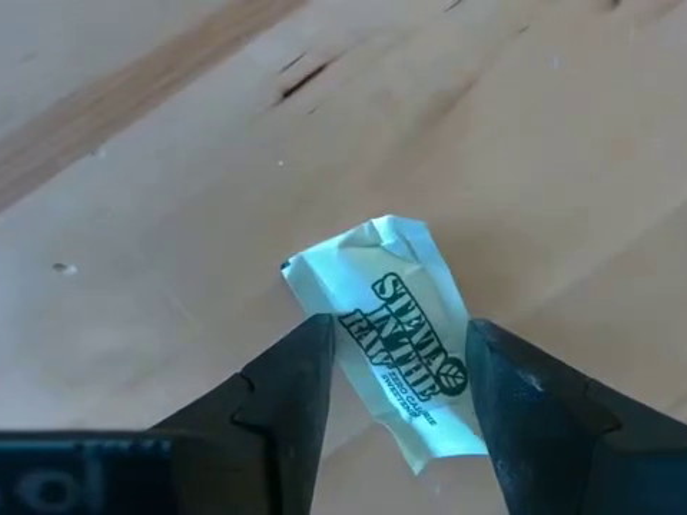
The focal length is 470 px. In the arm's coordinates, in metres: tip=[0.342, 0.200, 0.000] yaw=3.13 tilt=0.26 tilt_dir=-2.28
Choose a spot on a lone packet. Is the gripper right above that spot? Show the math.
Lone packet: pixel (394, 336)
Going straight down, the gripper lands at: (405, 342)
Gap right in the image ≈ -0.004 m
Gap up in the image ≈ 0.004 m
Image right, in the arm's axes = (cos(yaw), sin(yaw)) = (cos(3.13), sin(3.13)) = (-1.000, 0.012)
Image up, in the arm's axes = (-sin(yaw), cos(yaw)) = (-0.012, -1.000)
Move = gap right × image right + gap up × image up = -0.004 × (-1.000, 0.012) + 0.004 × (-0.012, -1.000) = (0.004, -0.004) m
New position = tip + move = (0.342, 0.200) + (0.004, -0.004) = (0.346, 0.196) m
Distance to move = √(0.004² + (-0.004)²) = 0.006 m
Lined up (within 0.02 m)? 0.006 < 0.02, so yes
